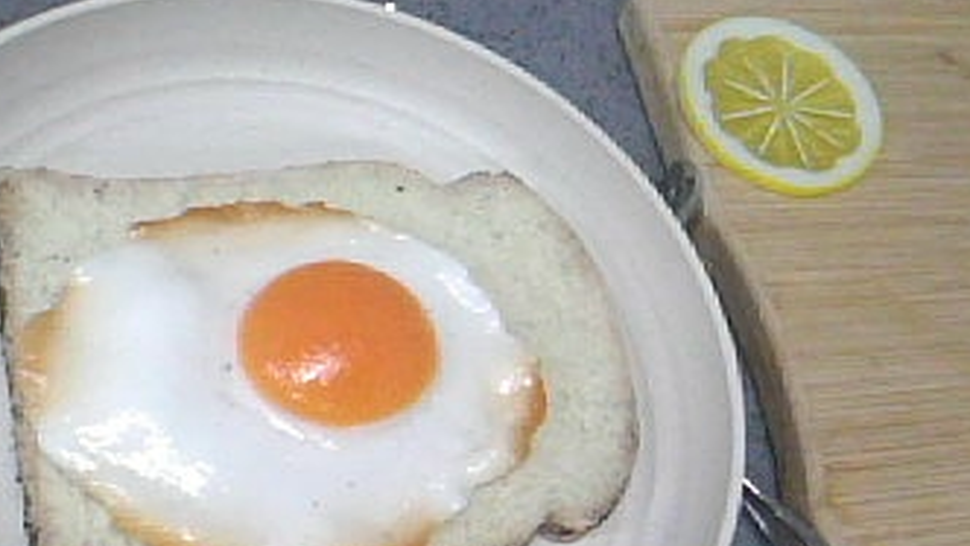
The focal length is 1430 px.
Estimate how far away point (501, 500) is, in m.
0.30
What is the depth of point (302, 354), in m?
0.30
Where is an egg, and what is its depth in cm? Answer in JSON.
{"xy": [281, 386], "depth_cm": 29.3}
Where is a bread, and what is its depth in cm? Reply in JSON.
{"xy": [54, 220], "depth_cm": 30.4}
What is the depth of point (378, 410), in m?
0.30
